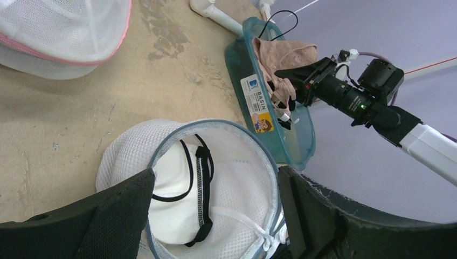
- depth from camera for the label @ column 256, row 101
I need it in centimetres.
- Roughly 49.9 cm
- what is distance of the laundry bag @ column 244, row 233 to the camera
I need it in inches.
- Roughly 10.3 in
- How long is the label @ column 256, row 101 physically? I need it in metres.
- Roughly 0.125 m
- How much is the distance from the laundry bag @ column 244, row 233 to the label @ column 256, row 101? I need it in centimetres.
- Roughly 30.0 cm
